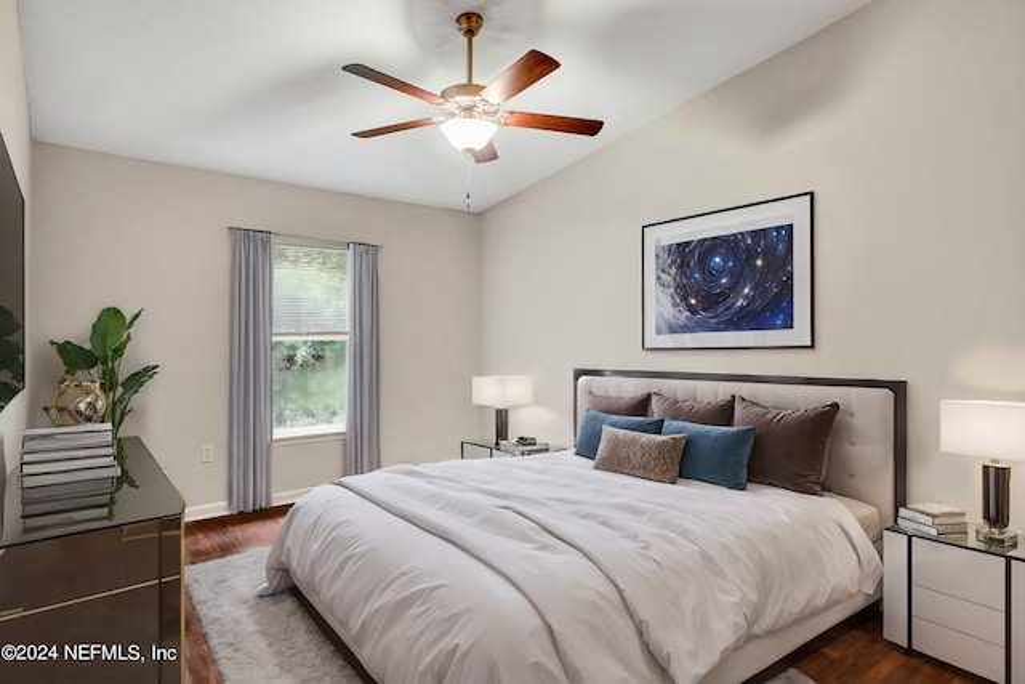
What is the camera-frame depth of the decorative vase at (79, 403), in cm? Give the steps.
Edges: (44, 407), (106, 407)
Physical size across the view ≈ 29.1 cm
Apparent size = 106 - 44 = 62 px
Focal length ≈ 580 px
Distance = focal length * physical size / apparent size = 580 * 29.1 / 62 = 272.2 cm
